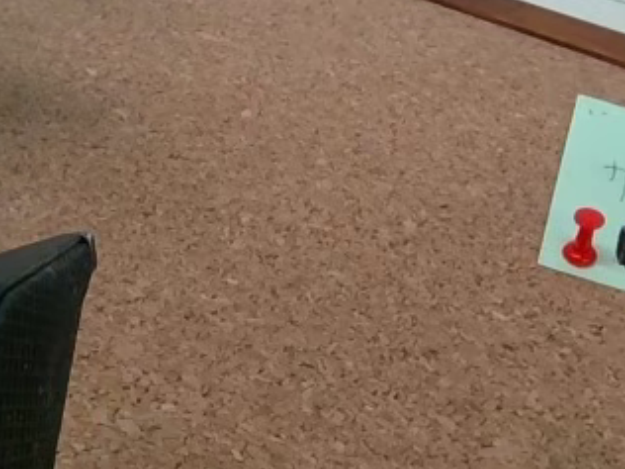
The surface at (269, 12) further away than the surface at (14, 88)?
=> Yes
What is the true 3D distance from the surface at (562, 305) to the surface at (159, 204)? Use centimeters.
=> Roughly 9.7cm in a straight line.
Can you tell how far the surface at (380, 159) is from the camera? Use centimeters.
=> Looks like 20.9cm.
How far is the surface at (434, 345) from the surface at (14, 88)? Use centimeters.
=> The distance is about 14.4cm.
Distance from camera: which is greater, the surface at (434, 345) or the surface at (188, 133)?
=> The surface at (188, 133), it's more distant.
